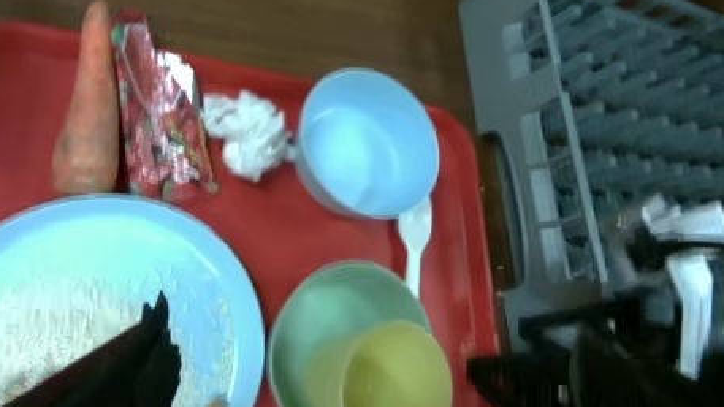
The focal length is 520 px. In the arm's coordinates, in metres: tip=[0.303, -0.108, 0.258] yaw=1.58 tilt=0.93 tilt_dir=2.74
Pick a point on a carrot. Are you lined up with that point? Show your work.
Carrot: pixel (86, 152)
Going straight down, the gripper lands at: (168, 355)
Error right in the picture: about -0.067 m
Error up in the picture: about 0.110 m
Picture right, in the arm's axes = (cos(yaw), sin(yaw)) = (cos(1.58), sin(1.58)) = (-0.009, 1.000)
Picture up, in the arm's axes = (-sin(yaw), cos(yaw)) = (-1.000, -0.009)
Move = error right * picture right + error up * picture up = -0.067 * (-0.009, 1.000) + 0.110 * (-1.000, -0.009) = (-0.109, -0.068) m
Target = tip + move = (0.303, -0.108) + (-0.109, -0.068) = (0.194, -0.176) m
Length of the move = sqrt((-0.109)^2 + (-0.068)^2) = 0.128 m
Lined up (within 0.02 m)? 0.128 >= 0.02, so no
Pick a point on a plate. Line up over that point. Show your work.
Plate: pixel (118, 243)
Going straight down, the gripper lands at: (168, 355)
Error right in the picture: about -0.040 m
Error up in the picture: about 0.064 m
Picture right, in the arm's axes = (cos(yaw), sin(yaw)) = (cos(1.58), sin(1.58)) = (-0.009, 1.000)
Picture up, in the arm's axes = (-sin(yaw), cos(yaw)) = (-1.000, -0.009)
Move = error right * picture right + error up * picture up = -0.040 * (-0.009, 1.000) + 0.064 * (-1.000, -0.009) = (-0.064, -0.041) m
Target = tip + move = (0.303, -0.108) + (-0.064, -0.041) = (0.239, -0.149) m
Length of the move = sqrt((-0.064)^2 + (-0.041)^2) = 0.076 m
Lined up before moving (within 0.02 m)? 0.076 >= 0.02, so no
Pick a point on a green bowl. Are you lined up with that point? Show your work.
Green bowl: pixel (350, 296)
Going straight down, the gripper lands at: (168, 355)
Error right in the picture: about 0.118 m
Error up in the picture: about 0.042 m
Picture right, in the arm's axes = (cos(yaw), sin(yaw)) = (cos(1.58), sin(1.58)) = (-0.009, 1.000)
Picture up, in the arm's axes = (-sin(yaw), cos(yaw)) = (-1.000, -0.009)
Move = error right * picture right + error up * picture up = 0.118 * (-0.009, 1.000) + 0.042 * (-1.000, -0.009) = (-0.043, 0.118) m
Target = tip + move = (0.303, -0.108) + (-0.043, 0.118) = (0.260, 0.010) m
Length of the move = sqrt((-0.043)^2 + 0.118^2) = 0.126 m
Lined up (within 0.02 m)? 0.126 >= 0.02, so no
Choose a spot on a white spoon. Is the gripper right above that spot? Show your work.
White spoon: pixel (414, 241)
Going straight down, the gripper lands at: (168, 355)
Error right in the picture: about 0.178 m
Error up in the picture: about 0.091 m
Picture right, in the arm's axes = (cos(yaw), sin(yaw)) = (cos(1.58), sin(1.58)) = (-0.009, 1.000)
Picture up, in the arm's axes = (-sin(yaw), cos(yaw)) = (-1.000, -0.009)
Move = error right * picture right + error up * picture up = 0.178 * (-0.009, 1.000) + 0.091 * (-1.000, -0.009) = (-0.093, 0.177) m
Target = tip + move = (0.303, -0.108) + (-0.093, 0.177) = (0.210, 0.069) m
Length of the move = sqrt((-0.093)^2 + 0.177^2) = 0.200 m
Lined up (within 0.02 m)? 0.200 >= 0.02, so no
